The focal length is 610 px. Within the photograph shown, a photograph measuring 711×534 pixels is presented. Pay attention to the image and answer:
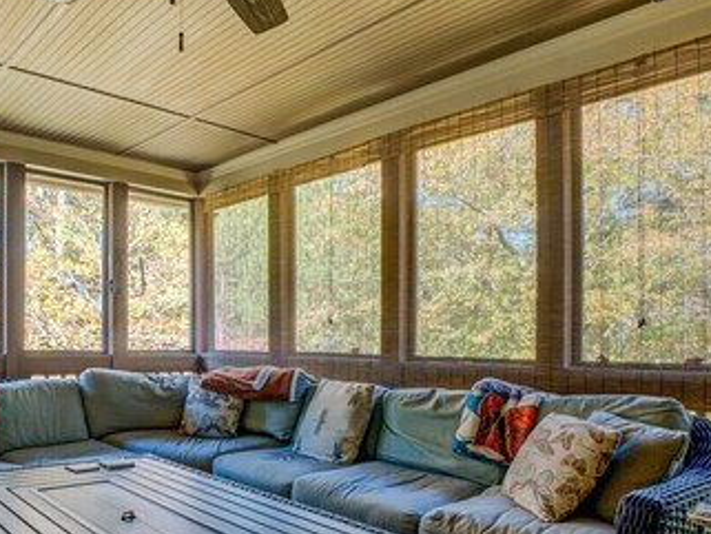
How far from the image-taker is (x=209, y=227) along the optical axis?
5.62 metres

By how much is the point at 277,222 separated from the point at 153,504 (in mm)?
3333

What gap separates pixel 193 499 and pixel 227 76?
2751 mm

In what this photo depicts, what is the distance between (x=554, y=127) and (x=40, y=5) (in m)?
2.68

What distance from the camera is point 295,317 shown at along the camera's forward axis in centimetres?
476

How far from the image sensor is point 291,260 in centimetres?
485

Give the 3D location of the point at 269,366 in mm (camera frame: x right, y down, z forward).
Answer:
(-659, 748, 4485)

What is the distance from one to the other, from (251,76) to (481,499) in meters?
2.74

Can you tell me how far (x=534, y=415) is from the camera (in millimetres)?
2923

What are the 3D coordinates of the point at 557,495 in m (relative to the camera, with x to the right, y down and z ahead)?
(0.71, 0.85, 2.40)

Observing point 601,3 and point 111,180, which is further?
point 111,180

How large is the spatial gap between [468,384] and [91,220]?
3.30 m

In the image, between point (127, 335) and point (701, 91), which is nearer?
point (701, 91)

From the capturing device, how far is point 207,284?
5529 millimetres

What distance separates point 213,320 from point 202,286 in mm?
347

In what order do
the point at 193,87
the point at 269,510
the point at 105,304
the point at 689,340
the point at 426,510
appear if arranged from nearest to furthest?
1. the point at 269,510
2. the point at 426,510
3. the point at 689,340
4. the point at 193,87
5. the point at 105,304

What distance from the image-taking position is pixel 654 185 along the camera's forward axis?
130 inches

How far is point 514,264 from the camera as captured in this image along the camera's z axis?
3666 millimetres

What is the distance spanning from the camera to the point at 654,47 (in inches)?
133

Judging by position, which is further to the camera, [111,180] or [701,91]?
[111,180]

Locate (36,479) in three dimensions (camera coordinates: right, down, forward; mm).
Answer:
(-1223, 817, 2096)

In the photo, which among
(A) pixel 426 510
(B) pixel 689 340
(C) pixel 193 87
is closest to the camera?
(A) pixel 426 510

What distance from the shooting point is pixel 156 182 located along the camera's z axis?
5.39 metres
